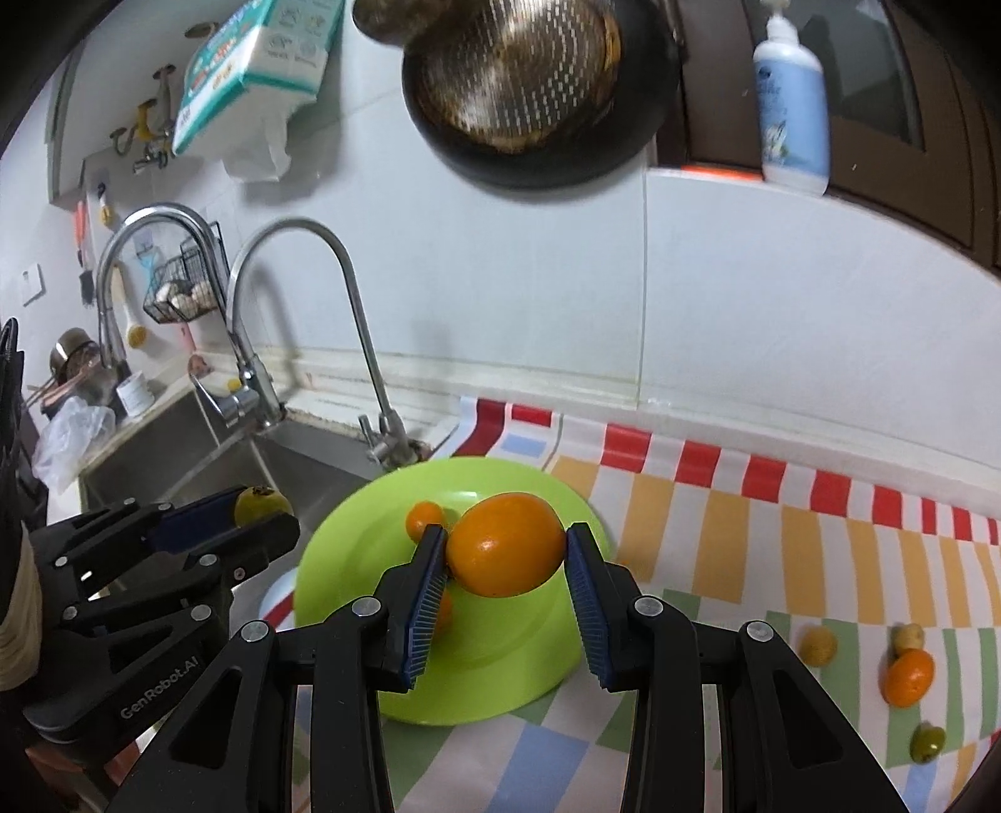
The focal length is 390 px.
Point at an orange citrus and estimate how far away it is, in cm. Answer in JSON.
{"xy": [425, 512], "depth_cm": 26.7}
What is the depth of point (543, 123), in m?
0.20
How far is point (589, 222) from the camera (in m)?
0.27
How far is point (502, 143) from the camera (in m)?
0.22
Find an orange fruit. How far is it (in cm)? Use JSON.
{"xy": [505, 546], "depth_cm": 10.2}
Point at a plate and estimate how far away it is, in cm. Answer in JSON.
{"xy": [505, 650], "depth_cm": 19.8}
